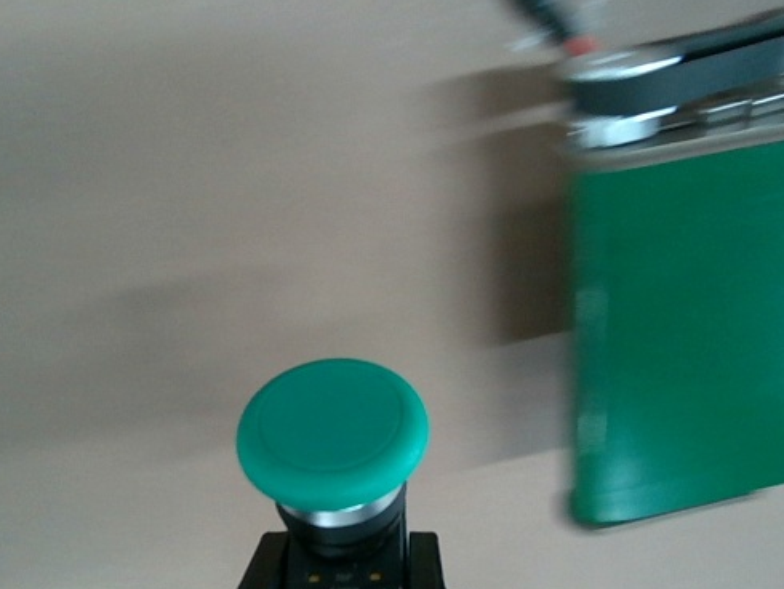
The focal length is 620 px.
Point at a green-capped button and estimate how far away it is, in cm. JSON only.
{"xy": [332, 434], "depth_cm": 12.0}
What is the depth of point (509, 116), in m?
0.229
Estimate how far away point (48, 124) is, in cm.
20.4
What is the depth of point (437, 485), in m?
0.321
